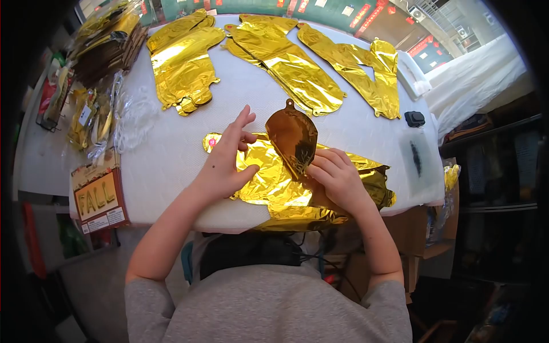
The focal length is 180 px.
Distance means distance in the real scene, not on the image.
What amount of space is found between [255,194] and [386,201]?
317 millimetres

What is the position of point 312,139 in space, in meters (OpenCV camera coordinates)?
(0.051, -0.068, 0.273)

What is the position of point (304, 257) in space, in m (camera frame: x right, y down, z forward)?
(0.067, 0.212, 0.460)

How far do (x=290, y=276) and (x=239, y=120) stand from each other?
0.900ft

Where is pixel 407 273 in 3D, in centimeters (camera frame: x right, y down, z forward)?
(63.5, 45.3, 61.8)

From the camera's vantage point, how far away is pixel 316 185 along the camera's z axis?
0.34 meters

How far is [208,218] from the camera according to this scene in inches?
11.93

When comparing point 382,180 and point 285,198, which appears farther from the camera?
point 382,180

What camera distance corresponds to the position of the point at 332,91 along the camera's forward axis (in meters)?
0.37

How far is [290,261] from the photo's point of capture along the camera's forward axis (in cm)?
39.7

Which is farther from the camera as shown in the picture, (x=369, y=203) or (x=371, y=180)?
(x=371, y=180)

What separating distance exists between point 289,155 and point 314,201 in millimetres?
104

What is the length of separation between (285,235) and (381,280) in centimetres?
28.2

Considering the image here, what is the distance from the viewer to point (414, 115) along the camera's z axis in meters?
0.42

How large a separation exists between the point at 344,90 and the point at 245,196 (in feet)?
1.16

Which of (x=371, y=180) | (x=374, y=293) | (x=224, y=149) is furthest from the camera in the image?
(x=371, y=180)

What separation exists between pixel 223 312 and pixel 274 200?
0.692 feet

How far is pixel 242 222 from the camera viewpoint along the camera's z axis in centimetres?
31.3

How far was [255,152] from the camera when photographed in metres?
0.32

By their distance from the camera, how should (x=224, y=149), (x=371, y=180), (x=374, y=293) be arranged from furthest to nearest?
(x=371, y=180) → (x=374, y=293) → (x=224, y=149)

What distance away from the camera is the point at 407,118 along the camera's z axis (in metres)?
0.43

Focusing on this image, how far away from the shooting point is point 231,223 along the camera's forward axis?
0.31 metres

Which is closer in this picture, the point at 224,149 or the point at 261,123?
the point at 224,149
